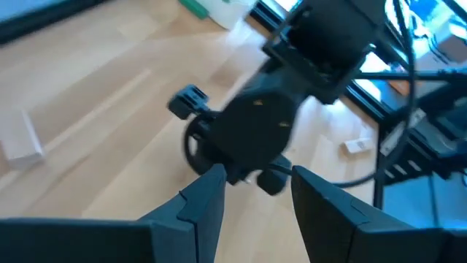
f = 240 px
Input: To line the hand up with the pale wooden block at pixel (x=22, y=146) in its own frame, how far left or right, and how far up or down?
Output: Left 256 mm and down 50 mm.
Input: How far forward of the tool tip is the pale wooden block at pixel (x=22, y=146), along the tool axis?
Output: 150 mm.
